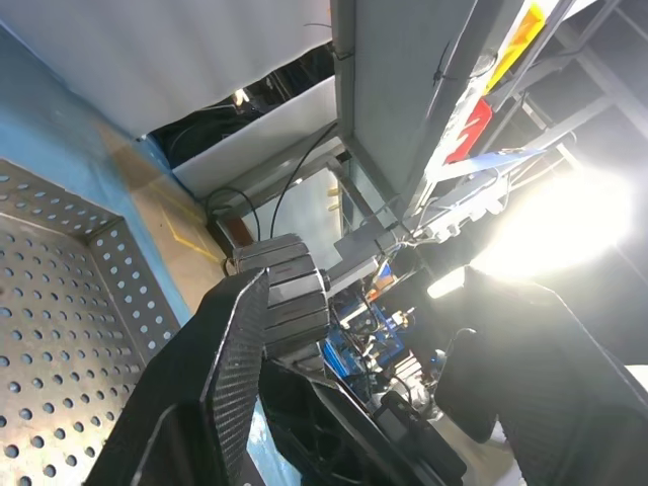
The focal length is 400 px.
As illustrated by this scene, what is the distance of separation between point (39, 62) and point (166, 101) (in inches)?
7.87

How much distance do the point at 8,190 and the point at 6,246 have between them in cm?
3.6

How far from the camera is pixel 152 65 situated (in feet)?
1.97

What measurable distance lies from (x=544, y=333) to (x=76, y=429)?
239 mm

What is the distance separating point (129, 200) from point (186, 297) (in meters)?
0.15

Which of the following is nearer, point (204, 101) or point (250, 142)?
point (204, 101)

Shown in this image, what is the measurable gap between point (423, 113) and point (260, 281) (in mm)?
527

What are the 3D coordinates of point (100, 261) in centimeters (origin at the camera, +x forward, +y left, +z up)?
(33.9, 19.3, -1.4)

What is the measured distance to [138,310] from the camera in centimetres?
32.8

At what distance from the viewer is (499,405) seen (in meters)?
0.09

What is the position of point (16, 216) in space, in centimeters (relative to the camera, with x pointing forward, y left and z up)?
(26.6, 21.0, 2.1)

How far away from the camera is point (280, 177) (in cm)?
107.3

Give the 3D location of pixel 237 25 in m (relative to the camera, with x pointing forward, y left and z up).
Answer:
(0.604, 0.133, 0.342)

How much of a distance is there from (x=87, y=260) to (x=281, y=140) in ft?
2.33

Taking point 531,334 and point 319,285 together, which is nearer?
point 531,334

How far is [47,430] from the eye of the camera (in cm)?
19.2

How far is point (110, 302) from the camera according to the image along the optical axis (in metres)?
0.32

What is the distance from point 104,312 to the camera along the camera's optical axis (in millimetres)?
307

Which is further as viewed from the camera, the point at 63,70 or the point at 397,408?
the point at 63,70

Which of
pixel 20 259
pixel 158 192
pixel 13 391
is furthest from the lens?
pixel 158 192

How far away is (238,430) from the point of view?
0.07 meters

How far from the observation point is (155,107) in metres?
0.68

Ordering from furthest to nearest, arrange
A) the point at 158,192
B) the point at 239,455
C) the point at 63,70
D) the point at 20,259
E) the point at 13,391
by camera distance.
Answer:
1. the point at 158,192
2. the point at 63,70
3. the point at 20,259
4. the point at 13,391
5. the point at 239,455
